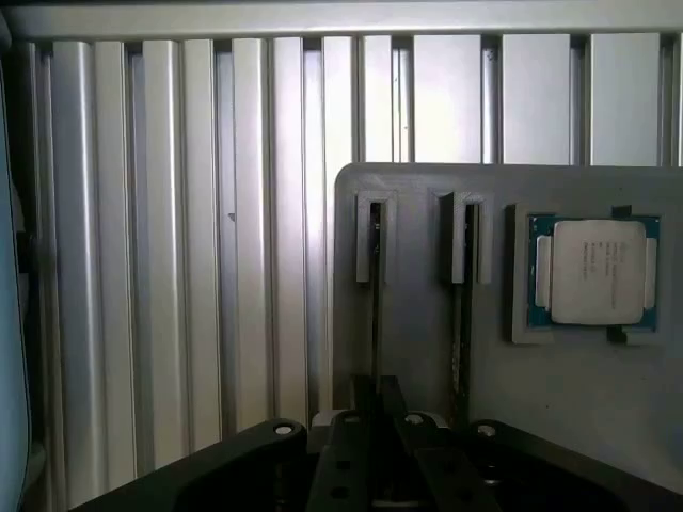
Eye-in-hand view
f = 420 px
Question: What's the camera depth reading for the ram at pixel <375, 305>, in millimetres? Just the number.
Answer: 172

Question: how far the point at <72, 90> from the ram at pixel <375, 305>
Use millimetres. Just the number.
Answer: 167

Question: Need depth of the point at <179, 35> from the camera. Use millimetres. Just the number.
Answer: 188

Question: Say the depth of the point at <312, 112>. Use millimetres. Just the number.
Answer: 190

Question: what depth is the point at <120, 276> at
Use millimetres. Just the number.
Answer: 191

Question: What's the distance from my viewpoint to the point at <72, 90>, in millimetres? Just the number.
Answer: 189

